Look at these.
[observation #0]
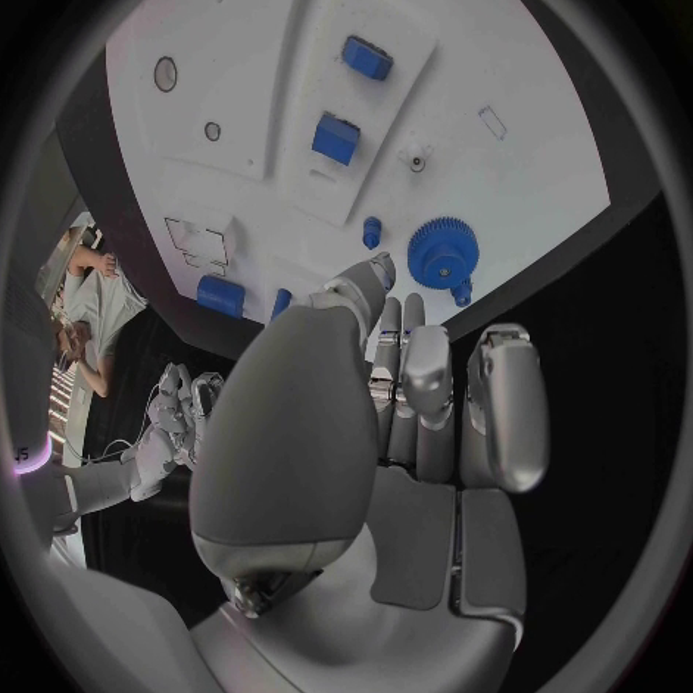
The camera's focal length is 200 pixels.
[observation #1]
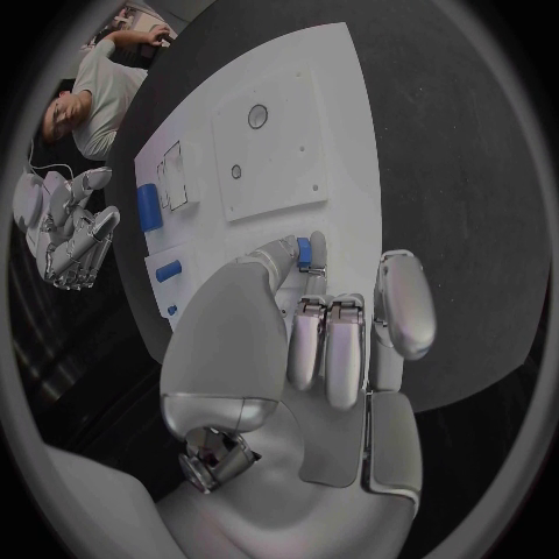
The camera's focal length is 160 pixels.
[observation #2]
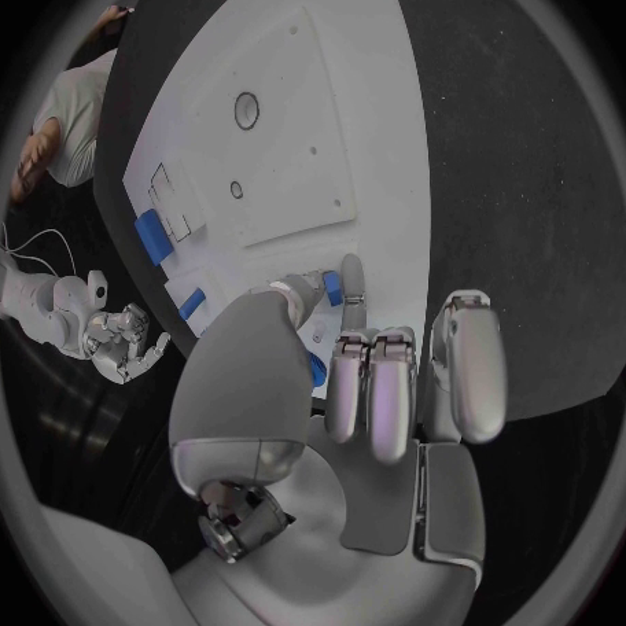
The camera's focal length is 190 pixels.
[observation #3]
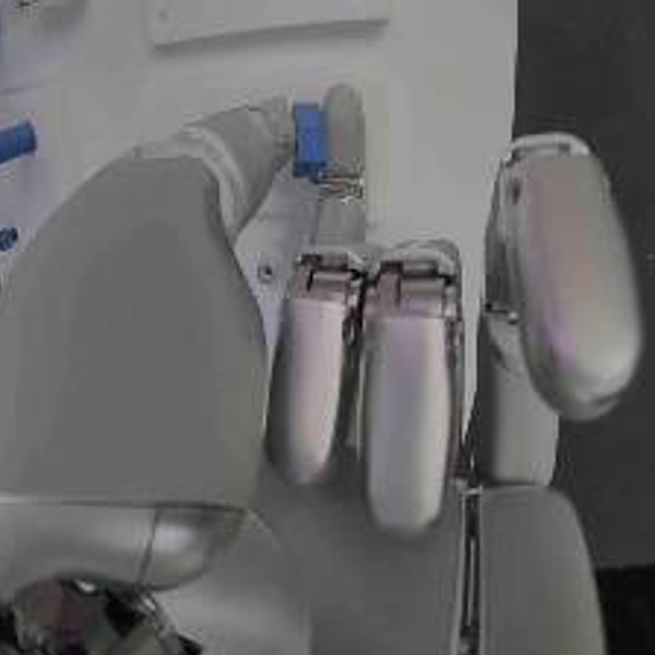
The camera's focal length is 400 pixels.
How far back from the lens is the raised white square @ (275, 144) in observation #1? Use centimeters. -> Approx. 12.6 centimetres
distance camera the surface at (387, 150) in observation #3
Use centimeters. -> Approx. 15.1 centimetres
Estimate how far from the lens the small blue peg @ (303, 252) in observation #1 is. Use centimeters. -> Approx. 13.3 centimetres
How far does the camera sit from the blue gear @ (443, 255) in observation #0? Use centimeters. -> Approx. 13.0 centimetres
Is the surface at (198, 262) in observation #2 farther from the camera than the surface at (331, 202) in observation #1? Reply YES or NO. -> YES
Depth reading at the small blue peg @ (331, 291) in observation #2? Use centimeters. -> Approx. 13.3 centimetres
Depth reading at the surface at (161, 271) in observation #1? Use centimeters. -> Approx. 17.6 centimetres
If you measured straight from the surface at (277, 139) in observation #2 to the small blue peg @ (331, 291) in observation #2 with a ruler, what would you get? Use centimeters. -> Approx. 9.1 centimetres
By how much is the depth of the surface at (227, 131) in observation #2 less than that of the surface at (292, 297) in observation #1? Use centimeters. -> 6.5 centimetres
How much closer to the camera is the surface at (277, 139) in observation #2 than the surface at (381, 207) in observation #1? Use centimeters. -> 2.4 centimetres
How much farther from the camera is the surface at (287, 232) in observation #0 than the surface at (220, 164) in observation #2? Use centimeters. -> 4.0 centimetres
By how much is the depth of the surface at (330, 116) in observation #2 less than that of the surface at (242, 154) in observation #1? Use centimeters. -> 5.3 centimetres
